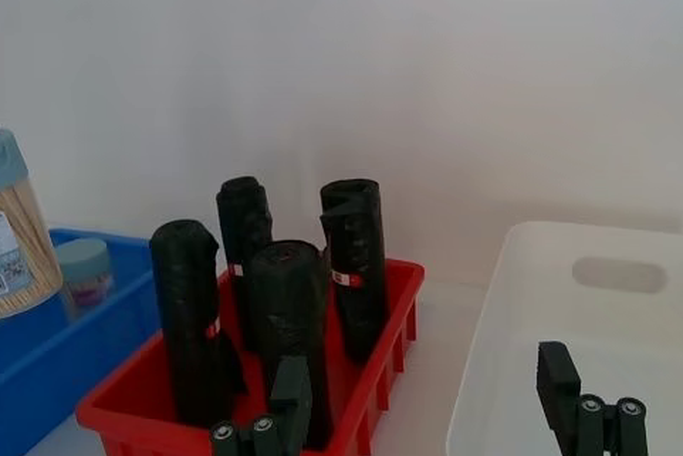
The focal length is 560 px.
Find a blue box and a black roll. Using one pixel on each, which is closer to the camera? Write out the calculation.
Blue box: pixel (30, 365), depth ~ 39.2 cm
Black roll: pixel (288, 287), depth ~ 32.7 cm
Comparison: 32.7 < 39.2
Closer to the camera: black roll
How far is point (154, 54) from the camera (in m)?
0.625
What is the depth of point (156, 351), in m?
0.408
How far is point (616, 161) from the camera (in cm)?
52.5
